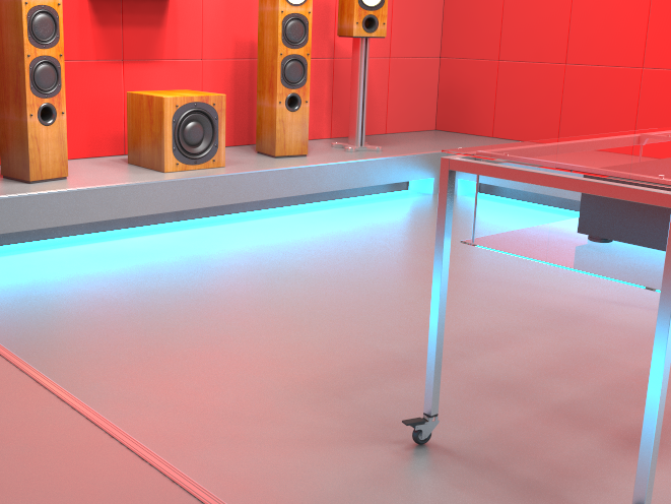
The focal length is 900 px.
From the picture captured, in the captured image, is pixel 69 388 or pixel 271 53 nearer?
pixel 69 388

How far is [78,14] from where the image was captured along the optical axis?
444cm

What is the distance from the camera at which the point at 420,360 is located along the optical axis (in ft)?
8.77

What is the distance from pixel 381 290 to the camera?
11.0 ft

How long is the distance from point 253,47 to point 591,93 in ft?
6.69

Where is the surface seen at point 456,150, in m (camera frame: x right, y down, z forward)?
(0.26, -0.22, 1.97)

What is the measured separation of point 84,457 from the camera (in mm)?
1451

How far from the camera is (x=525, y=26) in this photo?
228 inches

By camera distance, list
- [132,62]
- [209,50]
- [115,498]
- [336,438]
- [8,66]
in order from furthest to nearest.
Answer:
[209,50] → [132,62] → [8,66] → [336,438] → [115,498]

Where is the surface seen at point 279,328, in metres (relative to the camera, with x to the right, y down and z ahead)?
(-0.18, 0.25, 2.89)

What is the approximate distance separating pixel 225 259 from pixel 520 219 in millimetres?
1738

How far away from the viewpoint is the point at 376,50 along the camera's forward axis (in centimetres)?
589

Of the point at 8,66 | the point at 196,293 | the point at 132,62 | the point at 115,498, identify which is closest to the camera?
the point at 115,498

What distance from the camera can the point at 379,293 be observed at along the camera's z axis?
333cm

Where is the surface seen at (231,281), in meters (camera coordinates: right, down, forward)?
(-0.39, 0.11, 3.39)

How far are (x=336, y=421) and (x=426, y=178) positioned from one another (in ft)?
10.5

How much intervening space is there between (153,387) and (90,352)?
0.34 meters

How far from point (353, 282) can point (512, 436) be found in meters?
1.34

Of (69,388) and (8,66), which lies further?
(8,66)

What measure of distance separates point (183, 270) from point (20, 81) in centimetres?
112

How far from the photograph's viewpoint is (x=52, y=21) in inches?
149

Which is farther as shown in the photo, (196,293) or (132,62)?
(132,62)

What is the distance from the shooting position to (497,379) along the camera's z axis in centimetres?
255
